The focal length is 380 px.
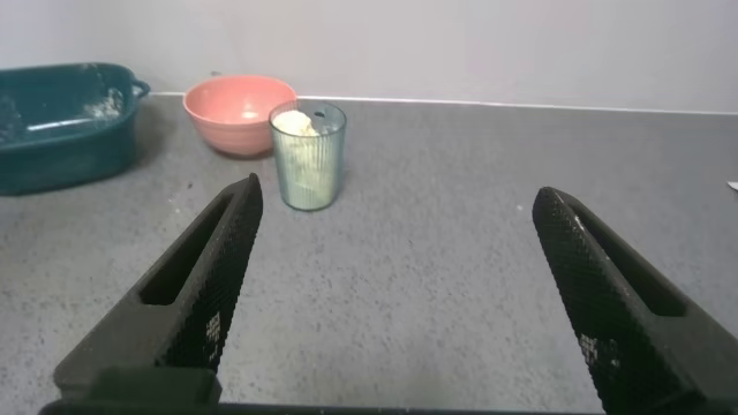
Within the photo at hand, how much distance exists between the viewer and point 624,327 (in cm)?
7.9

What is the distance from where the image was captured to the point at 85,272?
36.3cm

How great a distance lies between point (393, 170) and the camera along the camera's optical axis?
20.98 inches

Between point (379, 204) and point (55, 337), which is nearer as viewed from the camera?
point (55, 337)

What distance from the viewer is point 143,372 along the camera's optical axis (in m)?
0.061

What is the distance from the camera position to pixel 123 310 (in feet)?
0.238

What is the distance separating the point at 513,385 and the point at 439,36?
55.7cm

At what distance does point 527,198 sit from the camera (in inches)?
20.01

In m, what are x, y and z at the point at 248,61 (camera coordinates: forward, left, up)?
(0.644, 0.203, 0.259)

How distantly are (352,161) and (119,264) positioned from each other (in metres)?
0.309

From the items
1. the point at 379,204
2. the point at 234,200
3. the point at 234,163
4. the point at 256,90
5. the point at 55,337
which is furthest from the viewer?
the point at 256,90

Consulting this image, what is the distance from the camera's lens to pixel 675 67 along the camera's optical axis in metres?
0.713

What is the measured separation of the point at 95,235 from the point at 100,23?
1.297ft

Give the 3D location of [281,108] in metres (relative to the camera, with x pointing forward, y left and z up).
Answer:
(0.428, 0.096, 0.117)

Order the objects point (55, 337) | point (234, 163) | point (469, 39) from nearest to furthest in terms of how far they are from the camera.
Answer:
point (55, 337) < point (234, 163) < point (469, 39)

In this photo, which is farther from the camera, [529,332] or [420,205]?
[420,205]

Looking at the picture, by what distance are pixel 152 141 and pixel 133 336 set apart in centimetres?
55.5

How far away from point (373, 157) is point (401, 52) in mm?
229

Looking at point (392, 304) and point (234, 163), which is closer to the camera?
point (392, 304)

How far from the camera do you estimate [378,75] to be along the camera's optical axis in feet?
2.227

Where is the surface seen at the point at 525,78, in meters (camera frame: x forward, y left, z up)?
(0.705, -0.301, 0.251)

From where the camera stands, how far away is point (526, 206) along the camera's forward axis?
0.495 meters

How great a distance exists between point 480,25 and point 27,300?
0.708m
